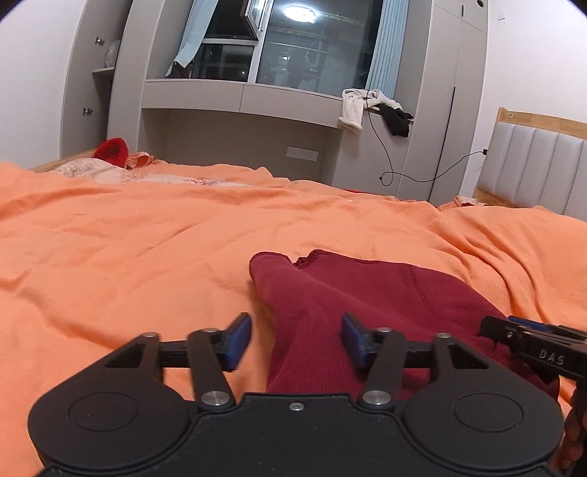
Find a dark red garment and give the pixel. x=366, y=294
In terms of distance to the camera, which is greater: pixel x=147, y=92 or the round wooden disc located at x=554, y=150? no round wooden disc in view
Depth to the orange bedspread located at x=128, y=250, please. about 31.2 cm
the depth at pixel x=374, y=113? about 156.2 cm
